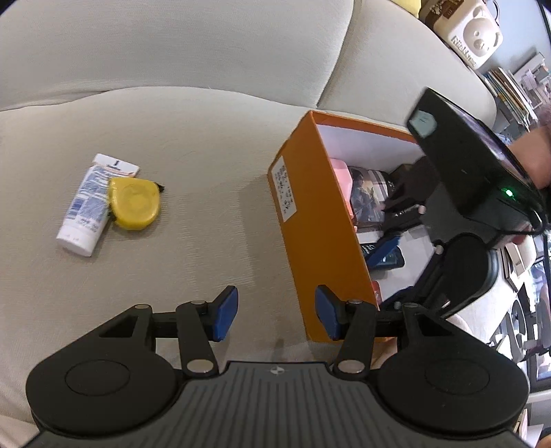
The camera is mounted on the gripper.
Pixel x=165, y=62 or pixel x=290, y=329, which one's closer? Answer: pixel x=290, y=329
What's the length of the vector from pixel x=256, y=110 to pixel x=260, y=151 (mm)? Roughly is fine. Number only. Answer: 92
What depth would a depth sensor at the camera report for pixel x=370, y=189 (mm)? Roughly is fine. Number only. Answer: 330
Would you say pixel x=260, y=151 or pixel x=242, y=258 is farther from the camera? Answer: pixel x=260, y=151
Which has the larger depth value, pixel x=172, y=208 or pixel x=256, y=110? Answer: pixel x=256, y=110
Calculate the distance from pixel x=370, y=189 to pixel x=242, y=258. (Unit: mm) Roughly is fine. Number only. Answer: 193
